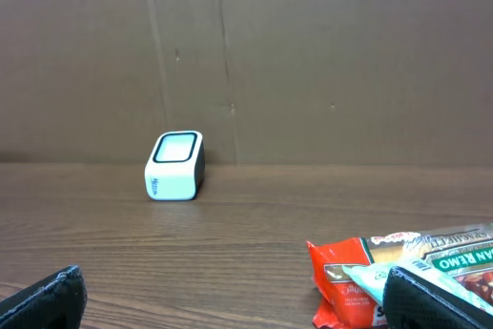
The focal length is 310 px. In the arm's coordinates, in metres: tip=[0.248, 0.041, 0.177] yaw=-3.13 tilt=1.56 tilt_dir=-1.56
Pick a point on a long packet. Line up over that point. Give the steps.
Long packet: at (484, 254)
Spot straight below the gripper: below the image
Error right in the image ≈ 0.224 m
Error up in the image ≈ 0.158 m
Image right, in the arm's axes = (cos(yaw), sin(yaw)) = (cos(-3.13), sin(-3.13)) = (-1.000, -0.012)
Image up, in the arm's axes = (-sin(yaw), cos(yaw)) = (0.012, -1.000)
Move = error right · image right + error up · image up = 0.224 · (-1.000, -0.012) + 0.158 · (0.012, -1.000) = (-0.222, -0.161) m
Target = tip + move = (0.248, 0.041) + (-0.222, -0.161) = (0.026, -0.120) m
Distance to move = √((-0.222)² + (-0.161)²) = 0.274 m
Lined up before the move (within 0.02 m)? 0.274 ≥ 0.02, so no
